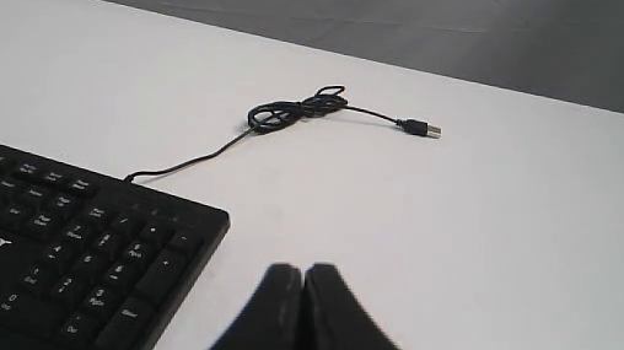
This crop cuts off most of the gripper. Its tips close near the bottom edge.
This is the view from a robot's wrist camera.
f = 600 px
Query: side-to-side offset of the plug at pixel (420, 129) from fingertips
Use metres. Reply in plain English.
Result: 0.114 m to the right to line up with the plug at pixel (420, 129).
Query: What lateral correction lines the TCP up with the keyboard at pixel (37, 256), in metres? Tell me briefly.
Result: Best guess: 0.138 m to the left.
Query: What's the approach distance from the fingertips to the keyboard at pixel (37, 256), in metres? Tell me briefly.
Result: 0.192 m along the approach axis.
